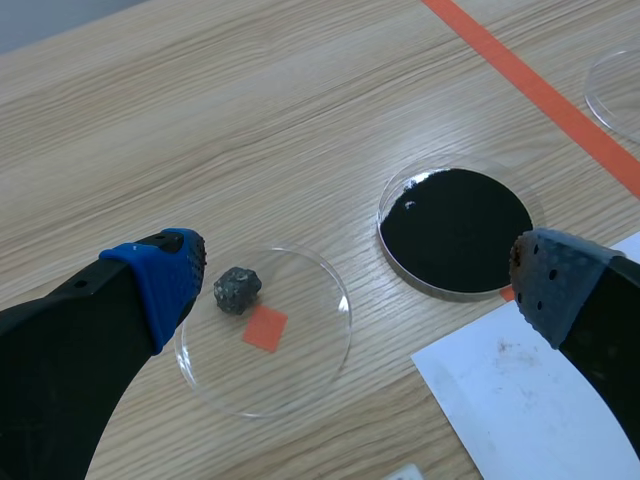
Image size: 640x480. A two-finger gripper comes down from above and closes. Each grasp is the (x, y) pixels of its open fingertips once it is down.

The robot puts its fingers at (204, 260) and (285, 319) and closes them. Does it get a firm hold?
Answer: Yes

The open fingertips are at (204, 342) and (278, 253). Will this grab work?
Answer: Yes

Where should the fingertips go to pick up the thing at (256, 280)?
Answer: [[211, 275], [269, 313]]

